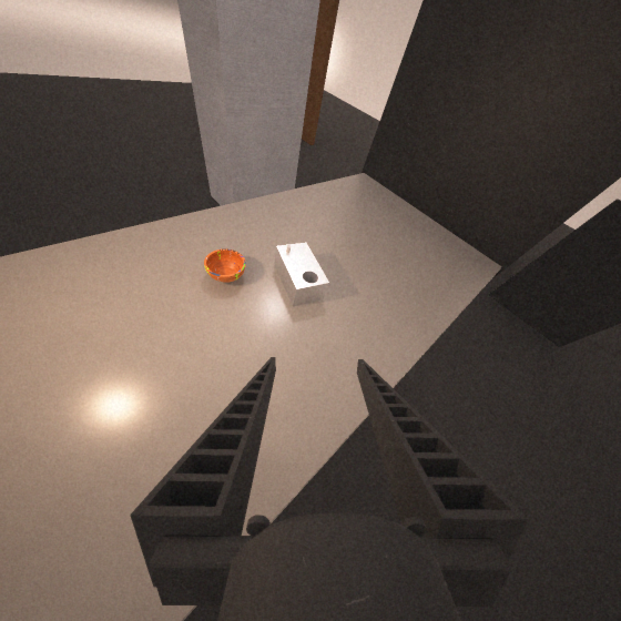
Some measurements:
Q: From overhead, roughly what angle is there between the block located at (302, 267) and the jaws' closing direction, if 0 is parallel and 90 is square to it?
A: About 66 deg
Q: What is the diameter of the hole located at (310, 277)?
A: About 35 mm
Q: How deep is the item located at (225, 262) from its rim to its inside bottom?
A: About 35 mm
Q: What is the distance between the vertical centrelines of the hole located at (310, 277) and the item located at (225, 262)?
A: About 183 mm
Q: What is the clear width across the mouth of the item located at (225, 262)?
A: About 74 mm
